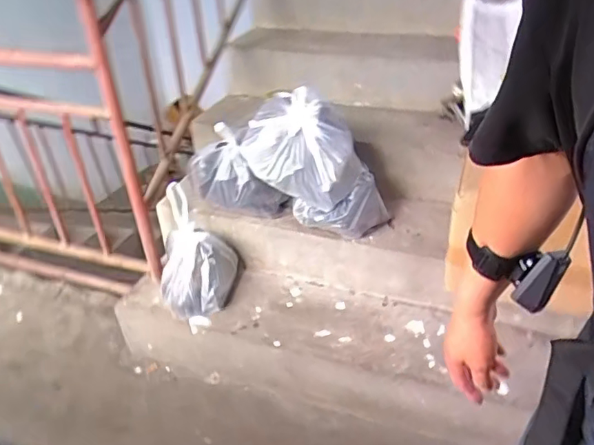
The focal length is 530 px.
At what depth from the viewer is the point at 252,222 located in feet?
5.130

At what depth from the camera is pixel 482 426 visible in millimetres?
1287

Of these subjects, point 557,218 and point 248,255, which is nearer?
point 557,218

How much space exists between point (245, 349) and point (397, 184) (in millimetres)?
650

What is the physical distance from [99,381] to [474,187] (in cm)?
120.1

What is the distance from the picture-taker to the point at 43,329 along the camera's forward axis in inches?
68.23

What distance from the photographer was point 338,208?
1476mm

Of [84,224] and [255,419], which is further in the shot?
[84,224]

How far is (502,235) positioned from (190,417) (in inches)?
45.99

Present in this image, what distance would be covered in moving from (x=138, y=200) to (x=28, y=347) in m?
0.583

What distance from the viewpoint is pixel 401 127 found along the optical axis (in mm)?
1641

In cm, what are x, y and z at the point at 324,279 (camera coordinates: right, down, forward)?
(8.3, 17.4, 161.0)

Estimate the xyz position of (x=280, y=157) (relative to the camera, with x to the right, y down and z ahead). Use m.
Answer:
(-0.045, -0.179, 1.447)

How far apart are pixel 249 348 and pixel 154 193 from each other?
614 mm

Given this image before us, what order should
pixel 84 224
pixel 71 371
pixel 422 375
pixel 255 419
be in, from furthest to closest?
pixel 84 224, pixel 71 371, pixel 255 419, pixel 422 375

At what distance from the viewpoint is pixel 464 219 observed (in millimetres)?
1151

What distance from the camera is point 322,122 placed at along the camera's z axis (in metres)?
1.371

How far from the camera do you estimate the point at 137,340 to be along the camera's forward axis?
5.224 feet

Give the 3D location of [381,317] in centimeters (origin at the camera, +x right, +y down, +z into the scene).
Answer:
(23.7, 26.8, 147.4)

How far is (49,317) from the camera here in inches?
70.09

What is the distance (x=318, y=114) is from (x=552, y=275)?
962mm

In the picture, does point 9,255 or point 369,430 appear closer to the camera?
point 369,430

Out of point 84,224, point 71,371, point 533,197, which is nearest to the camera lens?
point 533,197
